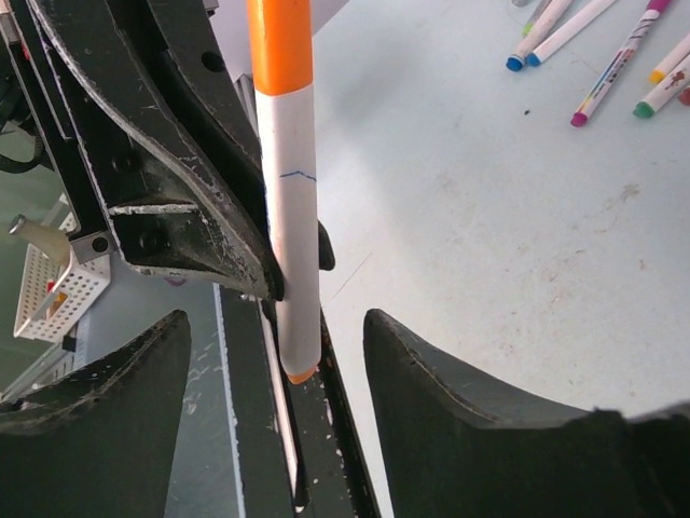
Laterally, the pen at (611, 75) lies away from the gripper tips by 10 inches to the right.
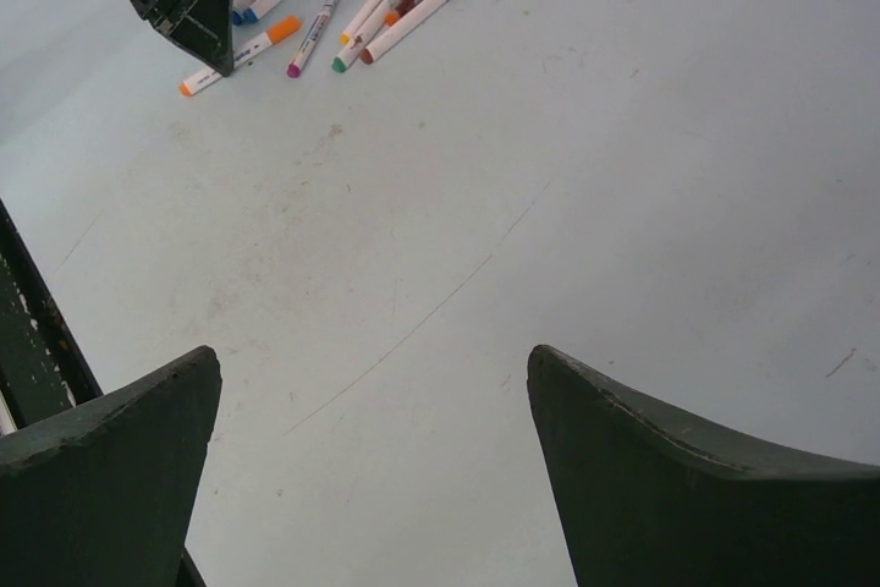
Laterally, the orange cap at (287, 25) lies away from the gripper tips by 3 inches to the left.
